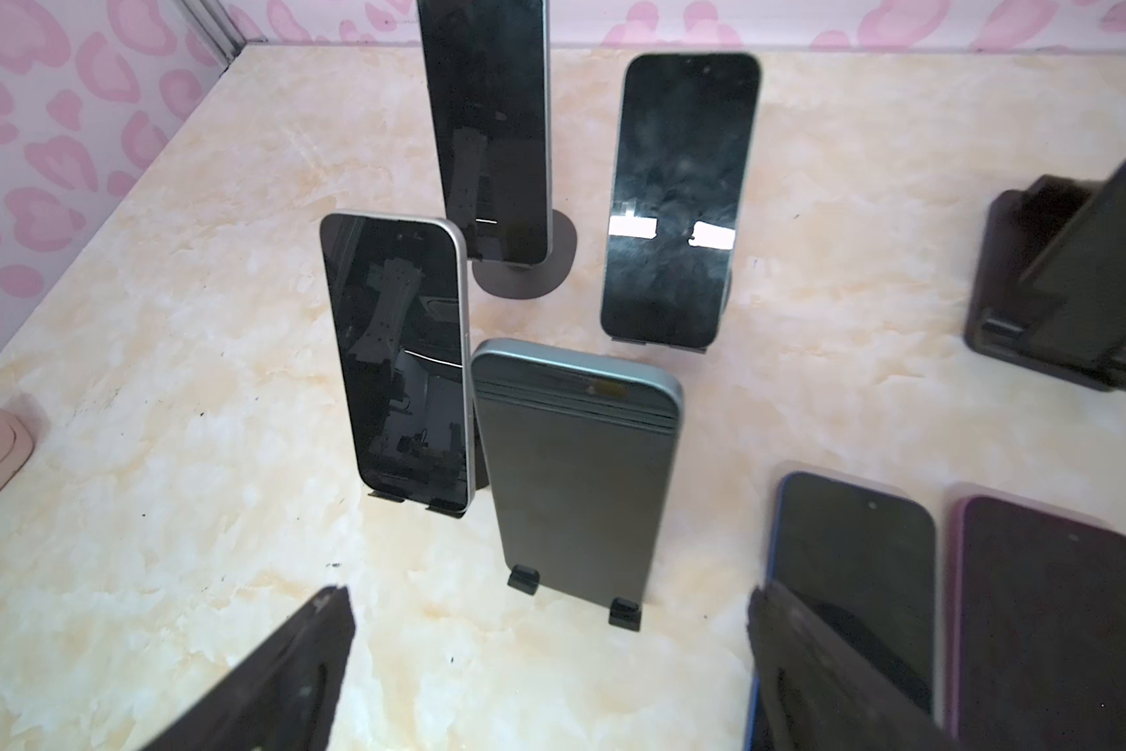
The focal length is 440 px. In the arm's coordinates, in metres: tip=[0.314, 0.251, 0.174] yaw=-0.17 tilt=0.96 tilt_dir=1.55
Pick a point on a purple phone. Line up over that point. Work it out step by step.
Purple phone: at (1055, 673)
Where the gripper would land: (600, 604)
Gap right in the picture ≈ 0.193 m
Gap up in the picture ≈ -0.027 m
Picture right, in the arm's axes = (cos(yaw), sin(yaw)) = (cos(-0.17), sin(-0.17)) = (0.986, -0.169)
Picture up, in the arm's axes = (-sin(yaw), cos(yaw)) = (0.169, 0.986)
Move = gap right × picture right + gap up × picture up = 0.193 × (0.986, -0.169) + (-0.027) × (0.169, 0.986) = (0.186, -0.059) m
Target = tip + move = (0.314, 0.251) + (0.186, -0.059) = (0.500, 0.192) m
Distance to move = √(0.186² + (-0.059)²) = 0.195 m
Lined up before the move (within 0.02 m)? 0.195 ≥ 0.02, so no
